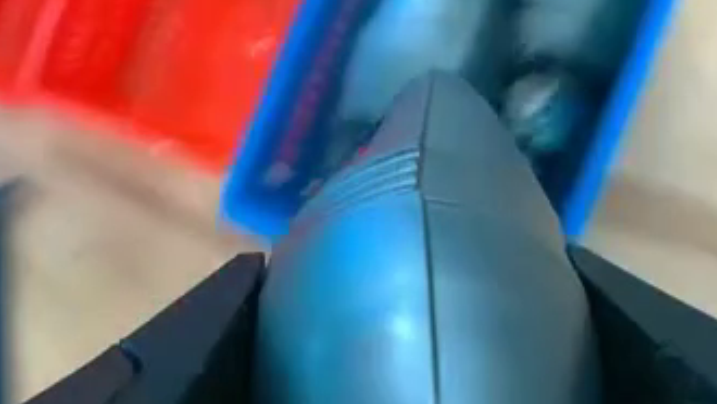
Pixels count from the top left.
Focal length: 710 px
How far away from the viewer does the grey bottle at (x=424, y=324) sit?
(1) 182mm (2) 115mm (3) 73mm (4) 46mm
3
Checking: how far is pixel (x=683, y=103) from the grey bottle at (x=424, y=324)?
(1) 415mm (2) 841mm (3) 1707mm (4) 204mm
4
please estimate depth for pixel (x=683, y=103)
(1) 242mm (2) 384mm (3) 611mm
1
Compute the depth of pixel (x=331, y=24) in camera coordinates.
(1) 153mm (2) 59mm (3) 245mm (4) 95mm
3
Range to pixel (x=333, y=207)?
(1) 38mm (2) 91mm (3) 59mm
2
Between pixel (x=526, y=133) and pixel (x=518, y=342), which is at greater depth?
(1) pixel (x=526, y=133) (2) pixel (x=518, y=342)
1
